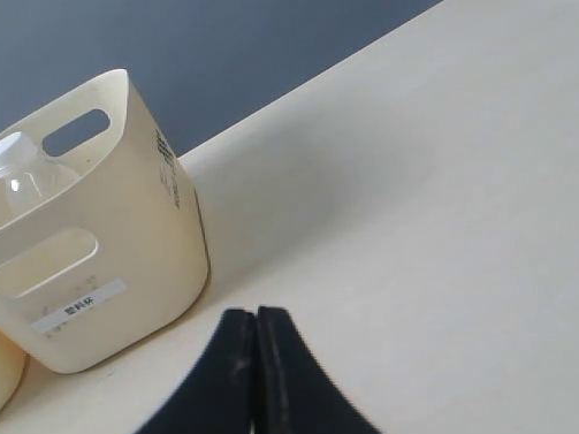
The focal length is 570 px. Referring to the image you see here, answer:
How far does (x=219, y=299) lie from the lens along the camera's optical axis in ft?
1.44

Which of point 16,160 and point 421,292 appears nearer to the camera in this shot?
point 421,292

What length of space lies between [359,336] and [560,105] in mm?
233

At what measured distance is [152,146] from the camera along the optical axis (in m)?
0.46

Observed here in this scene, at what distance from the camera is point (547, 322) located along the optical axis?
30.4 centimetres

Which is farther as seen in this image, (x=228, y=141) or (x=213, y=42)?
(x=213, y=42)

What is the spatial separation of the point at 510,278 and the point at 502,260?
1.5 centimetres

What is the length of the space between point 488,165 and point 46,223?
0.30 metres

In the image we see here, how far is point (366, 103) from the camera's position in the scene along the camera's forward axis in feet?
1.86

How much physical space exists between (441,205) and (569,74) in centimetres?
15.8

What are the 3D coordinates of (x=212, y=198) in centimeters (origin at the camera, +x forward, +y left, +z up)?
(56.2, 7.7, 1.8)

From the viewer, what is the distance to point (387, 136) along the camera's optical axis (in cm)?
50.3

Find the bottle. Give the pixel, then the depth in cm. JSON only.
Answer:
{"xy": [22, 172], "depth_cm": 45.1}

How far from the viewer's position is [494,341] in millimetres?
310

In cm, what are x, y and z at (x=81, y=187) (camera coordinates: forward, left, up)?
(35.3, 13.2, 1.9)

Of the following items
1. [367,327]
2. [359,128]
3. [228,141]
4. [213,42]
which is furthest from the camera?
[213,42]

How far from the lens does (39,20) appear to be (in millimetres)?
834

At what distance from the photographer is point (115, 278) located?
0.40 meters
